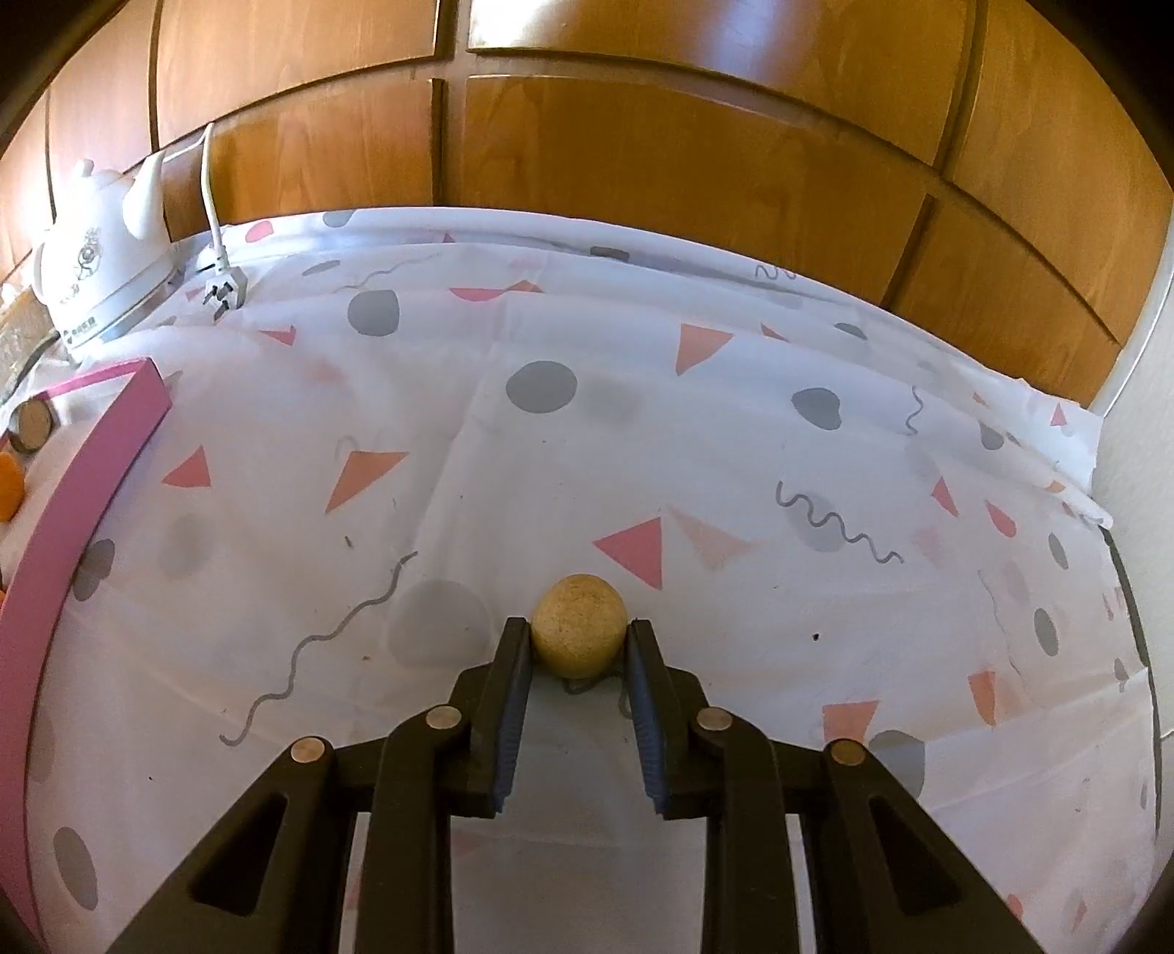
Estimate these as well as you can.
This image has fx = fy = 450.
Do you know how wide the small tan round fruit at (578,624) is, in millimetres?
24

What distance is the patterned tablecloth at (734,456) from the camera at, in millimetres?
180

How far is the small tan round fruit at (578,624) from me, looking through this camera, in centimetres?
11.0

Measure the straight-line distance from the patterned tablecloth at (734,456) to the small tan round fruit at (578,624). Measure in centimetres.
10.9

